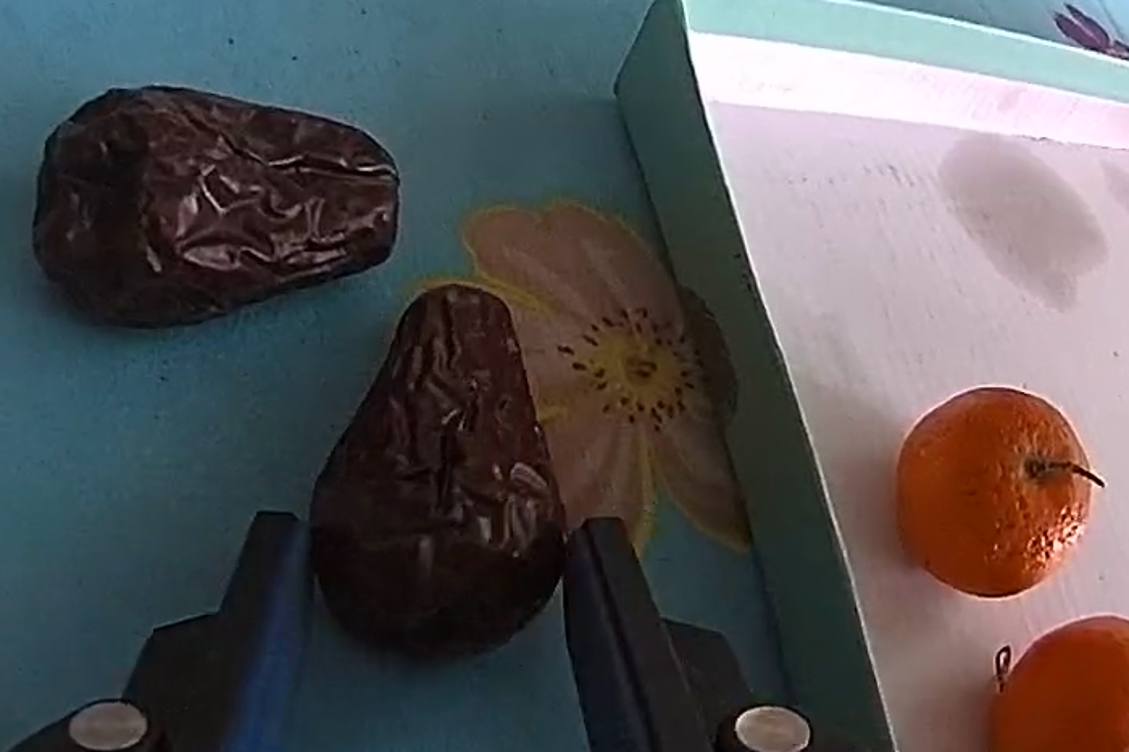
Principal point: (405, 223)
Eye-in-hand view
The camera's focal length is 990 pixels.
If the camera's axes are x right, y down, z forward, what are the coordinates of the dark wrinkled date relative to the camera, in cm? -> (0.1, 2.5, 11.7)
